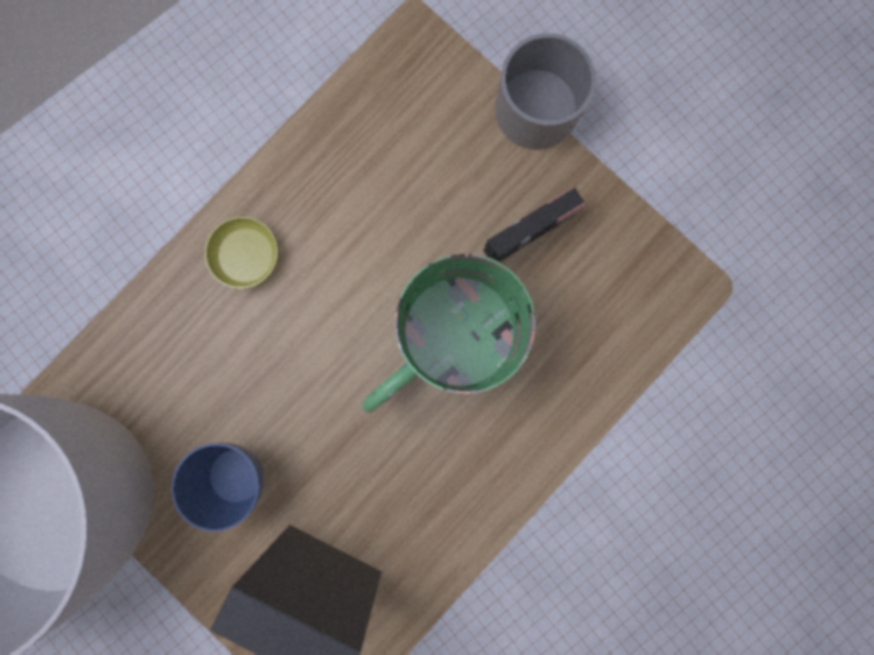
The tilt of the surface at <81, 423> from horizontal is 87 degrees.
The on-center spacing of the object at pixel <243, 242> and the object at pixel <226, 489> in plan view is 15.9 centimeters.
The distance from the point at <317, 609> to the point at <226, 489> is 13.5 centimeters.
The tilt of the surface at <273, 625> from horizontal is 0 degrees.
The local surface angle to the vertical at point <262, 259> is 89 degrees.
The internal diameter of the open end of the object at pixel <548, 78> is 5.8 centimeters.
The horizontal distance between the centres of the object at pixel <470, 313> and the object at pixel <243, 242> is 16.7 centimeters.
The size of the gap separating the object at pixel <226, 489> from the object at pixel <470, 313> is 8.0 centimeters.
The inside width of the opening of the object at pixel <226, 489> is 5.3 centimeters.
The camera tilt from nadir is 4 degrees.
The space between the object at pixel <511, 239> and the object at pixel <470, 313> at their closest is 1.3 centimeters.
